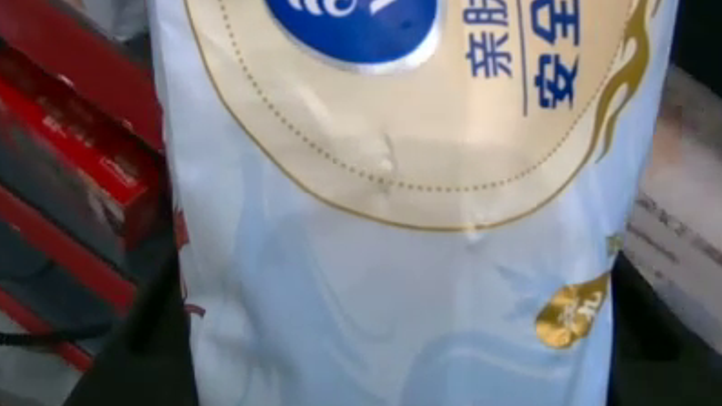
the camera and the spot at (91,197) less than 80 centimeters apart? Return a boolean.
true
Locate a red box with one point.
(60,144)
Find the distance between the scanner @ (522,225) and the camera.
No scanner in view, so I can't say.
